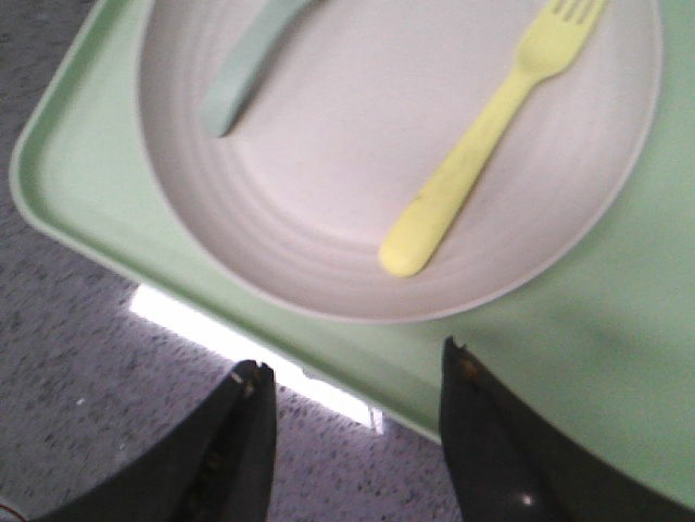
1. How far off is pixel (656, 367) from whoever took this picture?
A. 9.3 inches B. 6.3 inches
A. 9.3 inches
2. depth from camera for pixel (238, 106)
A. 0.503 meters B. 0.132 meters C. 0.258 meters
C. 0.258 meters
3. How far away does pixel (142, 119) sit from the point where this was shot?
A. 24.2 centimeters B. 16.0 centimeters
A. 24.2 centimeters
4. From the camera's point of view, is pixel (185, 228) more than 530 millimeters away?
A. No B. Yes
A. No
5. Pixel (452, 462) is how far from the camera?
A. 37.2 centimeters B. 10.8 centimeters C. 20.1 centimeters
B. 10.8 centimeters
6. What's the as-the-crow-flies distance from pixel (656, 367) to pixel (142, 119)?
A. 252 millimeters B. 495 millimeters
A. 252 millimeters
